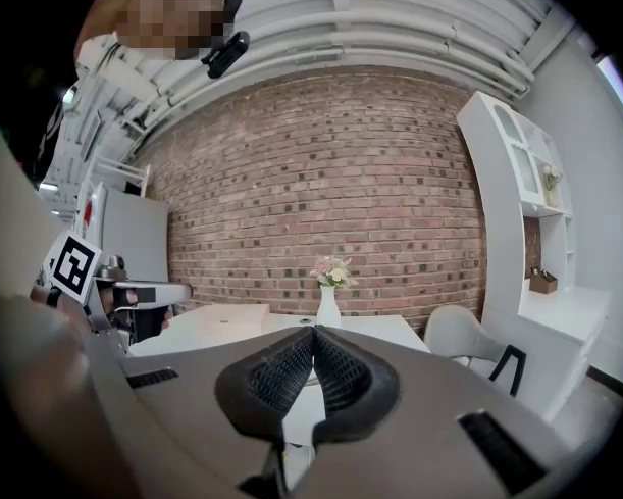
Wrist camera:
I'm trying to tell which is farther from the camera, point (388, 345) or point (306, 123). point (306, 123)
please estimate depth for point (360, 308)
(in cm) 77.4
So how far is point (268, 208) from point (360, 308) in cm? 76.5
